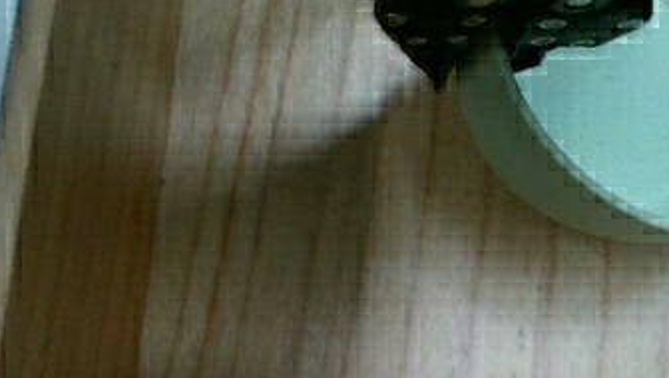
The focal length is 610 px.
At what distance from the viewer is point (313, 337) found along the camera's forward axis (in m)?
0.201

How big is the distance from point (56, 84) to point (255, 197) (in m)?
0.085

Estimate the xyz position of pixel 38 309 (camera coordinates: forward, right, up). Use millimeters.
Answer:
(136, -65, -26)

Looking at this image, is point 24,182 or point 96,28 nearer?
point 24,182

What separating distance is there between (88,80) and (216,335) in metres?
0.091

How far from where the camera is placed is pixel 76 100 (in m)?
0.148

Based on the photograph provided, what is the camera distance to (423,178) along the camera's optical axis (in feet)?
0.697

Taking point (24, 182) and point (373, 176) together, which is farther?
point (373, 176)

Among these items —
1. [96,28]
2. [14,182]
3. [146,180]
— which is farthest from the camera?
[146,180]

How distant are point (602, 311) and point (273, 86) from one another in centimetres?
13.5

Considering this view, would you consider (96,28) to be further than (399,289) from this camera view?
No

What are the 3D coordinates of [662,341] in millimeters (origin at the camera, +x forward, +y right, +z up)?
(198, 106, -49)

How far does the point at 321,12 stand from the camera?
0.225m

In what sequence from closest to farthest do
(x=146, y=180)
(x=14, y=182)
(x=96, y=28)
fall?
(x=14, y=182) < (x=96, y=28) < (x=146, y=180)

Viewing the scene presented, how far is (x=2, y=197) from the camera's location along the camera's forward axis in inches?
4.94

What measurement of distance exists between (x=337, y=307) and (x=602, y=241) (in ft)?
0.301

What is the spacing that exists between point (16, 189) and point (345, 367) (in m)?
0.115

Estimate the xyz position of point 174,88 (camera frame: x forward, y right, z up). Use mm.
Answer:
(220, -57, 36)

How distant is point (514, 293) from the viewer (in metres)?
0.203

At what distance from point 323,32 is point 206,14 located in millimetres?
43

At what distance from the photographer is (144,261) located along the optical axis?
0.656 ft

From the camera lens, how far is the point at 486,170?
213 mm

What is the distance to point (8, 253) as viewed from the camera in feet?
0.407
